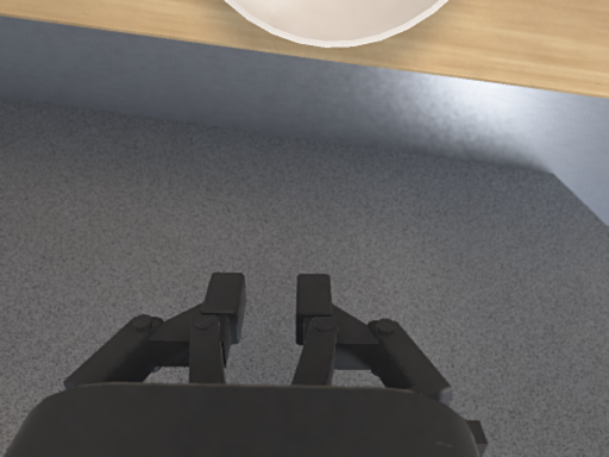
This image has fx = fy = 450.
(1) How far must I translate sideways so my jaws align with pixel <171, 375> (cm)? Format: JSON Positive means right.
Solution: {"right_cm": -13}
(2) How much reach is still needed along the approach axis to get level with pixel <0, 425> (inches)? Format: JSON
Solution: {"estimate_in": 5}
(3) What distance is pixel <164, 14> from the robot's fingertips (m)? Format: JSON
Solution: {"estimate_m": 0.21}
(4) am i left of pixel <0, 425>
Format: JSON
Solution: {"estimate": false}
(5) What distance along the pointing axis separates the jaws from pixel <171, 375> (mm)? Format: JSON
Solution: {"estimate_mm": 207}
